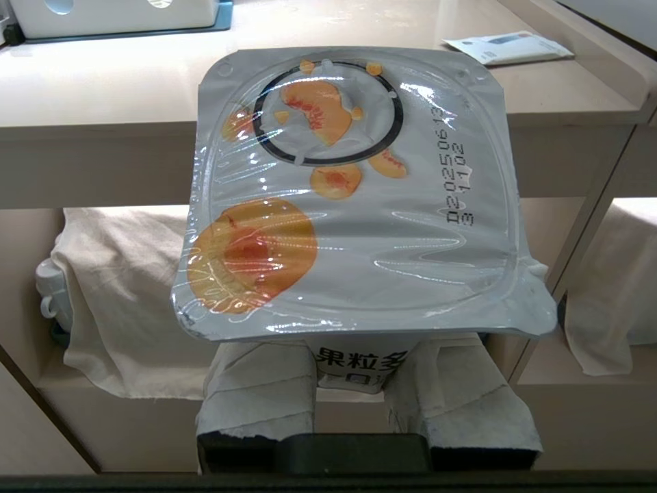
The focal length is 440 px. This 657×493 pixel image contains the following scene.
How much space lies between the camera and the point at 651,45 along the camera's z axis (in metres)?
0.523

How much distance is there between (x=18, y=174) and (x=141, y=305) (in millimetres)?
348

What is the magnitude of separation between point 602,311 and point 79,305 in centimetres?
90.4

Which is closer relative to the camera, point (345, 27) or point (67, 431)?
point (345, 27)

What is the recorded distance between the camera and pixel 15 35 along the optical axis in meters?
0.604

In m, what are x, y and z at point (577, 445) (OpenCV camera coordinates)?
(0.514, 0.412, 0.945)

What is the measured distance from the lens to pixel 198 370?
30.56 inches

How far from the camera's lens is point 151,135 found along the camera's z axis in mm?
428

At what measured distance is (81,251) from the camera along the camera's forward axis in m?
0.745

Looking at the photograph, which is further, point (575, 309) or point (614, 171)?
point (575, 309)

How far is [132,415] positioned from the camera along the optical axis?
0.810m

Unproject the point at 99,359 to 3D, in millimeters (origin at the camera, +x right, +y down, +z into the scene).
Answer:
(-409, 202, 766)

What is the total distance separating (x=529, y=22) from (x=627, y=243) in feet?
1.268

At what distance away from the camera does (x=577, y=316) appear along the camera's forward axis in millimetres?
828

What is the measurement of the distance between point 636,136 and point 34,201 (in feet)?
2.116

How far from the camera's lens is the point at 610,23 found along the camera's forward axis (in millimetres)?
586

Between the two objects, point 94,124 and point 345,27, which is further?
point 345,27
